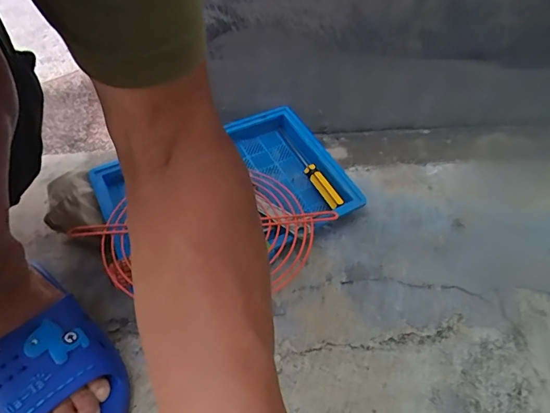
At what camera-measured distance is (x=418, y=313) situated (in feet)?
1.366

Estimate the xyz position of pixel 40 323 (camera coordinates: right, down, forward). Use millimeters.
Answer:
(-222, 110, 391)

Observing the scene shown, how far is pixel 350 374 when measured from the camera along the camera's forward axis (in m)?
0.390

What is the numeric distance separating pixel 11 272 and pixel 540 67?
59.6 cm

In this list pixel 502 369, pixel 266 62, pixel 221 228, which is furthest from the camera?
pixel 266 62

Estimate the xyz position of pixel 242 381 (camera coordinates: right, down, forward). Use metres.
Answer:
(-0.016, 0.087, 0.206)

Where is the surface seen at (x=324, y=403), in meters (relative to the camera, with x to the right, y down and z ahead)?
(0.045, 0.178, 0.373)

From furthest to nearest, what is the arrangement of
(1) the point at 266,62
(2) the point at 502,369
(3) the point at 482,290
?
1. (1) the point at 266,62
2. (3) the point at 482,290
3. (2) the point at 502,369

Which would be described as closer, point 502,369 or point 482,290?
point 502,369

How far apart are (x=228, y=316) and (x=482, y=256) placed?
1.089ft

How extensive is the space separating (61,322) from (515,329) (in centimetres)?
43.1

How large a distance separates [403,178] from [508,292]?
0.594 ft

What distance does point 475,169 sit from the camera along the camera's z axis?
1.682ft

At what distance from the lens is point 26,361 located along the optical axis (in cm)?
36.9

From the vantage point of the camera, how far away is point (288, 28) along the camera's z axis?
48.1 cm

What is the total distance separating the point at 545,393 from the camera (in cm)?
34.9

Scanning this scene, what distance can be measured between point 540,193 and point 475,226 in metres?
0.087

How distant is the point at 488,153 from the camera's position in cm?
53.7

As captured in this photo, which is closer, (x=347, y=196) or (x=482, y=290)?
(x=482, y=290)

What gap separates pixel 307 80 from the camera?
52.3cm

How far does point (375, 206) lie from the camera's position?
1.652ft

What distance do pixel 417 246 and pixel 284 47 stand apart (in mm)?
280

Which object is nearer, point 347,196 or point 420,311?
point 420,311
